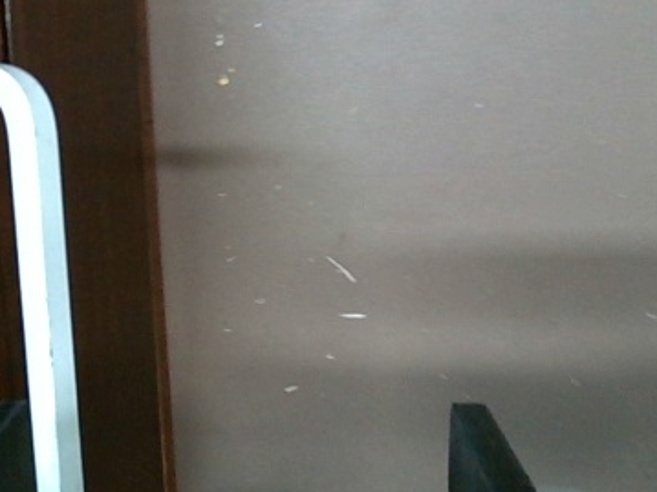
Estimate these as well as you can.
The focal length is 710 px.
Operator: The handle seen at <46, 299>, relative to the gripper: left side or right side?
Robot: Left
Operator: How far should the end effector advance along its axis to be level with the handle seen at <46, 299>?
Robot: 2 centimetres
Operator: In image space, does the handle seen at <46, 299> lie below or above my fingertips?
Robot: Above
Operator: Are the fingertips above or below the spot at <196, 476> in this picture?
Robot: Above
